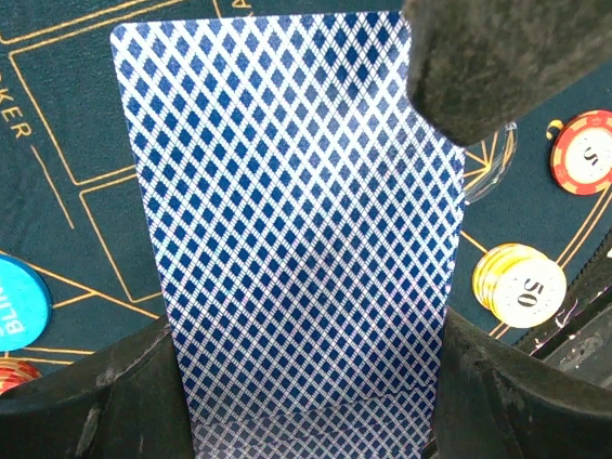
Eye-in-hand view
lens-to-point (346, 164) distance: 3.7 in
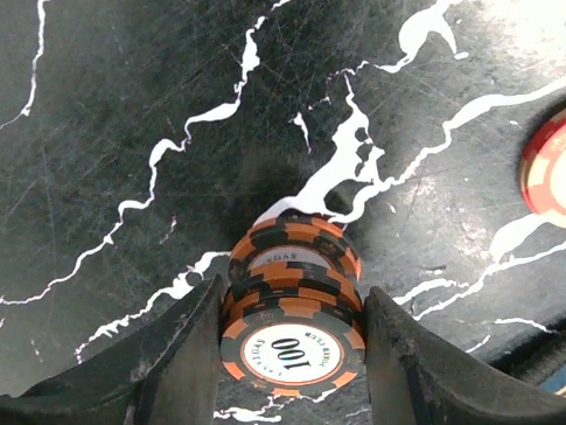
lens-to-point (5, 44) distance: 4.7 in
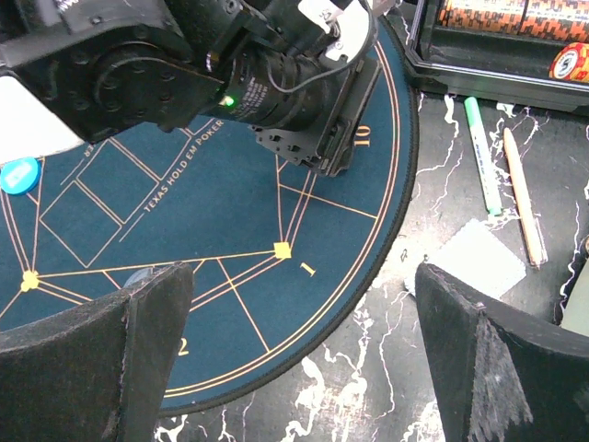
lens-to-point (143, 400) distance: 4.4 in
